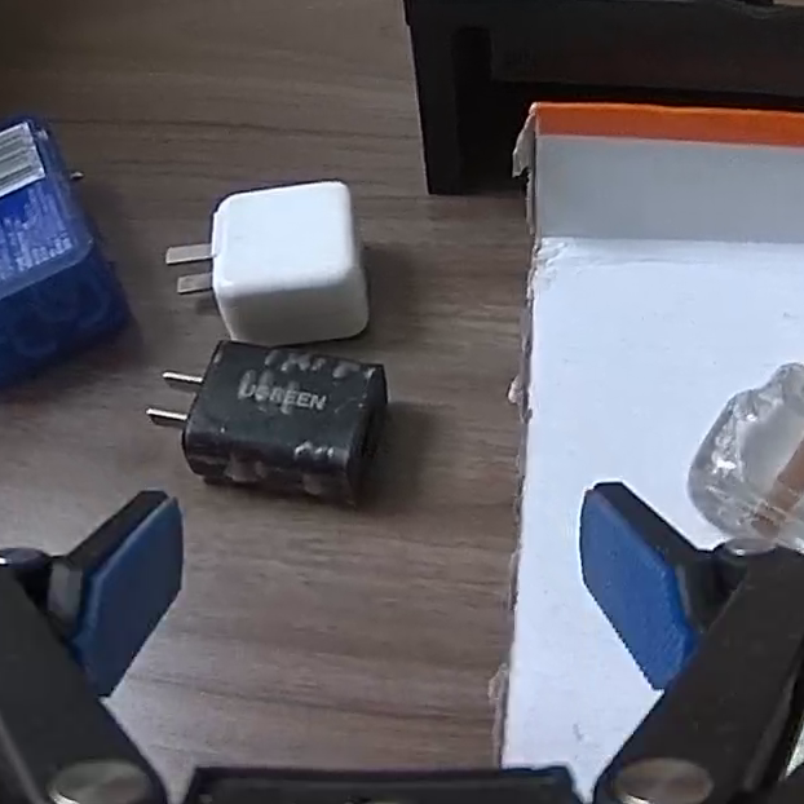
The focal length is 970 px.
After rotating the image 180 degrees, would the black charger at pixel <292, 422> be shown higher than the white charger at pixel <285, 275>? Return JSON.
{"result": "yes"}

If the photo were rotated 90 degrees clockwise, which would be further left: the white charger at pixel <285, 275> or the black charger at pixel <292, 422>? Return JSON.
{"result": "the black charger"}

